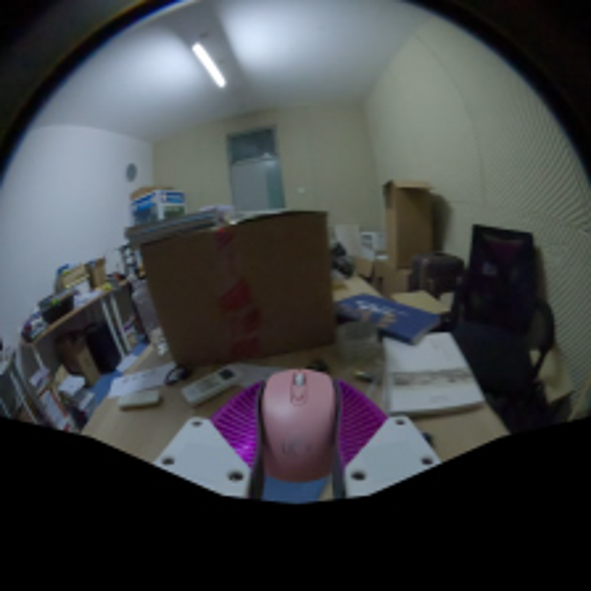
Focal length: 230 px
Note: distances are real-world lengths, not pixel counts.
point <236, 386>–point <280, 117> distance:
4216 mm
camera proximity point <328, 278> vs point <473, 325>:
Point <328, 278>
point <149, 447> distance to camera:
267 mm
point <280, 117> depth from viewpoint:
3106 mm
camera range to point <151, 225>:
441 mm
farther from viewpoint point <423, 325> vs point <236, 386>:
Point <423, 325>
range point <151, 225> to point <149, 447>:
468 mm
